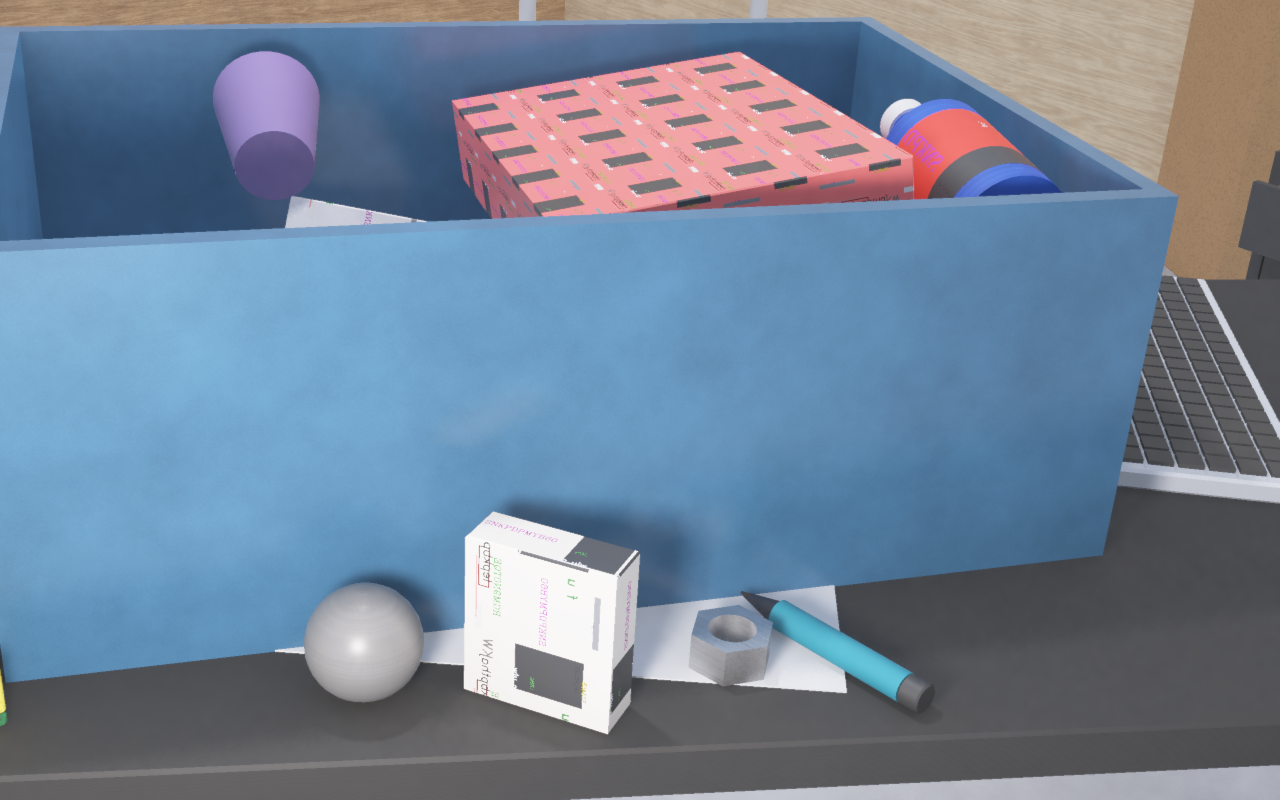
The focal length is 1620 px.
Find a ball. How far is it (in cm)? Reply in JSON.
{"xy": [363, 642], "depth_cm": 74.9}
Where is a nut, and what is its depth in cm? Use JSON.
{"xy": [730, 645], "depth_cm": 80.4}
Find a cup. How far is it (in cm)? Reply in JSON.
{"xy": [269, 122], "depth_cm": 97.3}
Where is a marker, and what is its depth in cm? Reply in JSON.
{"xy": [845, 652], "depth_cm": 81.7}
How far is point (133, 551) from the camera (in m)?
0.768
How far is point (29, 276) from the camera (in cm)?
69.7
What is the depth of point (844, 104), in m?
1.201
